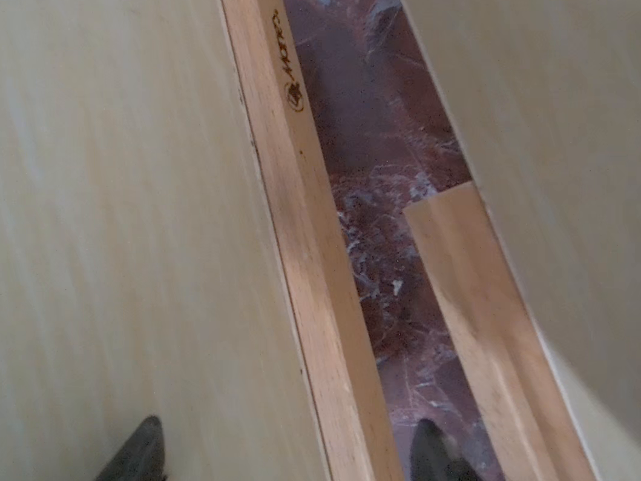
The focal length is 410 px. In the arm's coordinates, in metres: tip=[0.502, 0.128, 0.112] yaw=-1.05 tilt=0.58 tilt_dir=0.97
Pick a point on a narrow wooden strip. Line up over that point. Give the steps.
Narrow wooden strip: at (323, 294)
Spot straight below the gripper: (319, 377)
Error right in the image ≈ 0.001 m
Error up in the image ≈ 0.025 m
Image right, in the arm's axes = (cos(yaw), sin(yaw)) = (cos(-1.05), sin(-1.05)) = (0.498, -0.867)
Image up, in the arm's axes = (-sin(yaw), cos(yaw)) = (0.867, 0.498)
Move = error right × image right + error up × image up = 0.001 × (0.498, -0.867) + 0.025 × (0.867, 0.498) = (0.022, 0.012) m
New position = tip + move = (0.502, 0.128) + (0.022, 0.012) = (0.524, 0.140) m
Length of the move = √(0.022² + 0.012²) = 0.025 m
Lined up already (within 0.02 m)? 0.025 ≥ 0.02, so no
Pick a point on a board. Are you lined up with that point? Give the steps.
Board: at (0, 277)
Spot straight below the gripper: (319, 377)
Error right in the image ≈ -0.051 m
Error up in the image ≈ 0.035 m
Image right, in the arm's axes = (cos(yaw), sin(yaw)) = (cos(-1.05), sin(-1.05)) = (0.498, -0.867)
Image up, in the arm's axes = (-sin(yaw), cos(yaw)) = (0.867, 0.498)
Move = error right × image right + error up × image up = -0.051 × (0.498, -0.867) + 0.035 × (0.867, 0.498) = (0.005, 0.062) m
New position = tip + move = (0.502, 0.128) + (0.005, 0.062) = (0.507, 0.190) m
Length of the move = √(0.005² + 0.062²) = 0.062 m
Lined up (within 0.02 m)? 0.062 ≥ 0.02, so no
